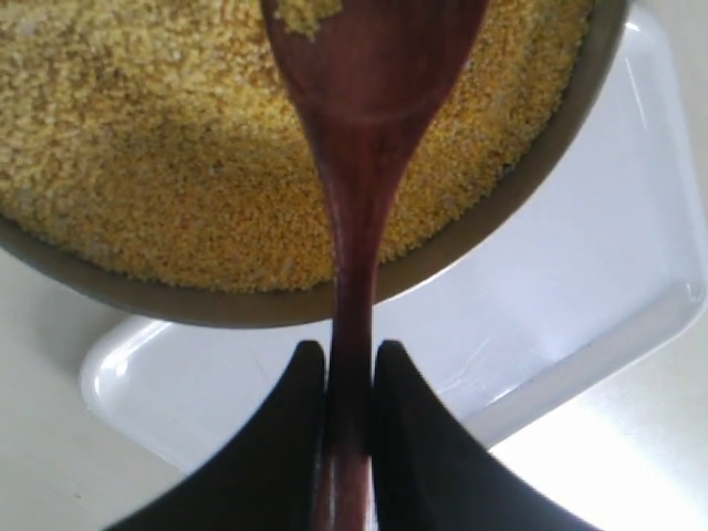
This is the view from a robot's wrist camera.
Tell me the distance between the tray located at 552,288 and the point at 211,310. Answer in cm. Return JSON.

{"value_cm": 18.6}

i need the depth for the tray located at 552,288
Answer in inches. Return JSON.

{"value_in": 10.6}

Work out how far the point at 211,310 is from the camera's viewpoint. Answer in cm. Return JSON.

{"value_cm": 14.0}

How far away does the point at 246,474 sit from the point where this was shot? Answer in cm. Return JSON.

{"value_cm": 7.0}

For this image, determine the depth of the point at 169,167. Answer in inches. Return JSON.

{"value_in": 5.4}

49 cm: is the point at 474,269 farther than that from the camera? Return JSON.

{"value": false}

